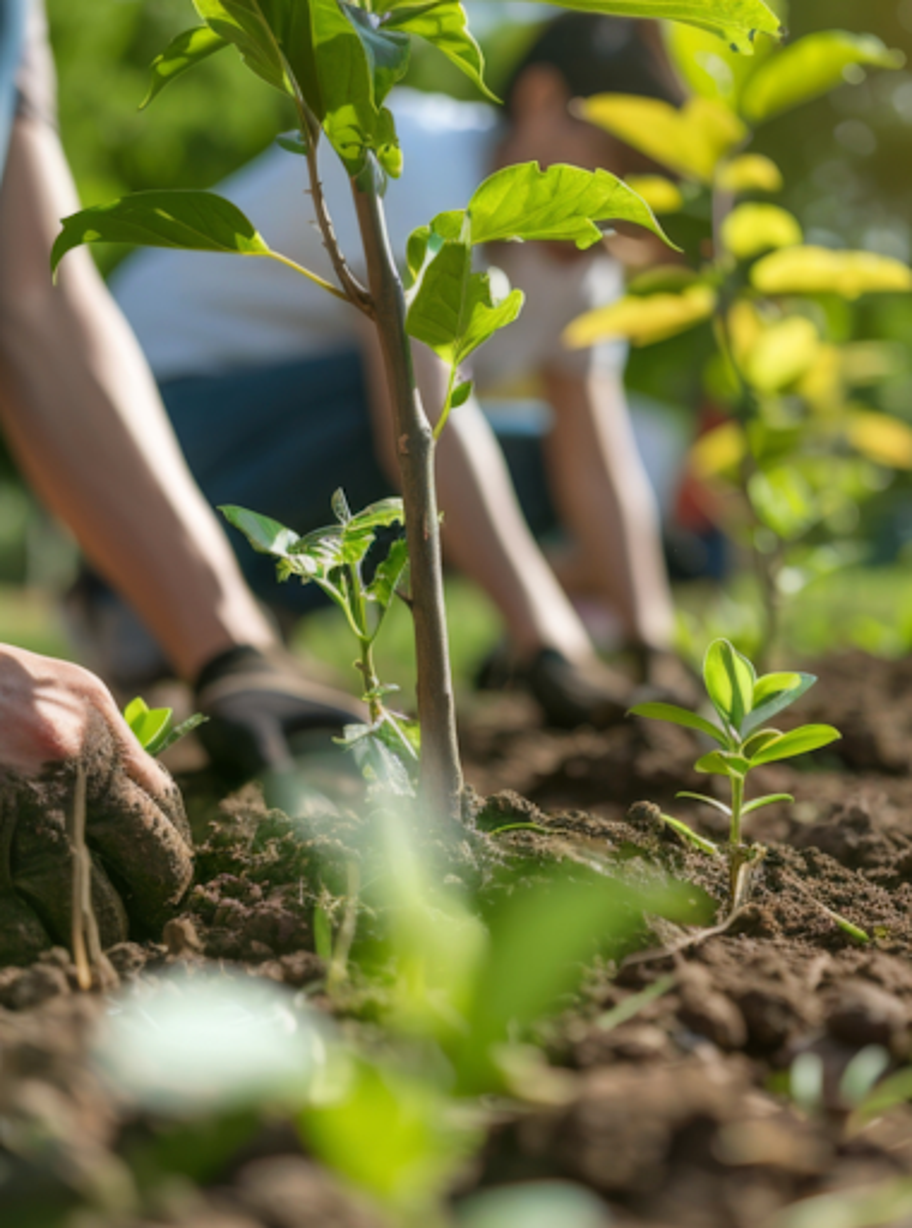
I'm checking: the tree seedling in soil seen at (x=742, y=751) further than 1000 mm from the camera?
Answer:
No
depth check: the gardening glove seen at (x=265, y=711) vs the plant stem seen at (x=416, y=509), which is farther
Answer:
gardening glove
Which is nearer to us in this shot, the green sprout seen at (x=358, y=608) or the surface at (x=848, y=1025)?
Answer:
surface at (x=848, y=1025)
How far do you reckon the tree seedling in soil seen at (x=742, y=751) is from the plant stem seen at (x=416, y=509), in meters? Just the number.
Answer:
0.206
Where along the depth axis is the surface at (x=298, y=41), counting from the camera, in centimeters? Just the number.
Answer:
76.9
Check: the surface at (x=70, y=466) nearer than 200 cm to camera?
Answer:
Yes
